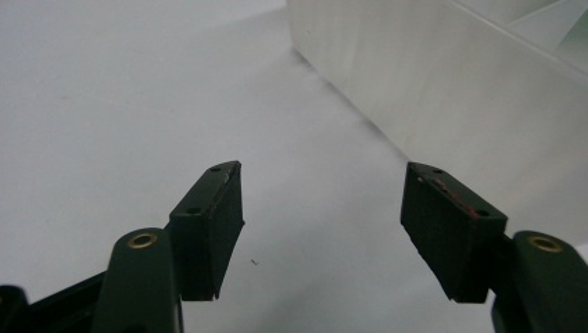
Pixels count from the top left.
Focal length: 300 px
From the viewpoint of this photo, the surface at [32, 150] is 18.9 cm away.
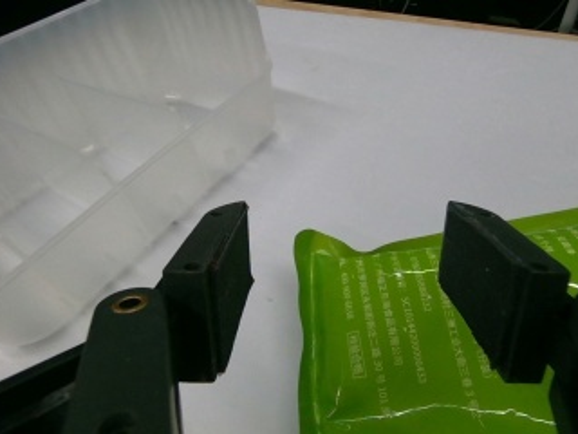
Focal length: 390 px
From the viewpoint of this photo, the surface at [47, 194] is 28.8 cm away.
